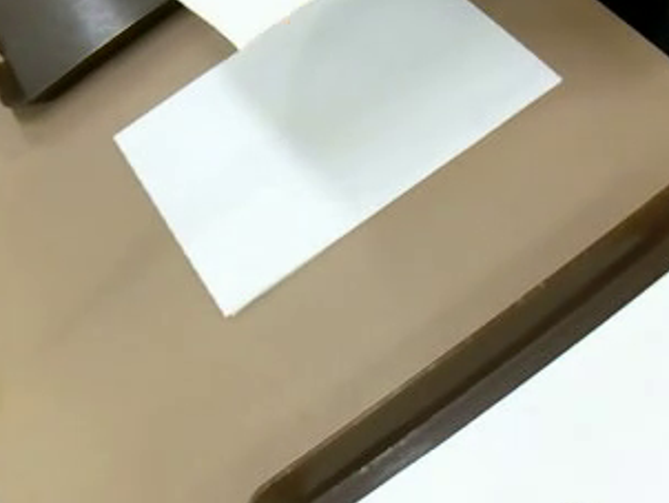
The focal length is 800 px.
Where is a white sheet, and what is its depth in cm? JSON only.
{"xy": [293, 140], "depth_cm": 60.0}
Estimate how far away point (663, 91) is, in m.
0.533
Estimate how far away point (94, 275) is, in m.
0.603
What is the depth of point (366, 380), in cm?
51.0
